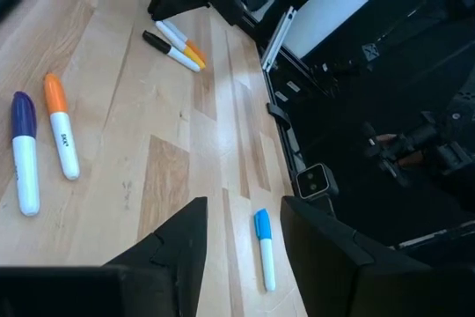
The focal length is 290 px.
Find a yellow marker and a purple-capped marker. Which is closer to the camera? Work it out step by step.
Yellow marker: pixel (175, 40), depth ≈ 38.8 cm
Purple-capped marker: pixel (24, 121), depth ≈ 18.5 cm
Compare the depths: 18.5 < 38.8
Closer to the camera: purple-capped marker
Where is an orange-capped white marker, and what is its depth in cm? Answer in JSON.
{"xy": [55, 98], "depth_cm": 21.2}
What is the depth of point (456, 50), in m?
1.914
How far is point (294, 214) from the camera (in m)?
0.091
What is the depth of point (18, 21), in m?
0.238
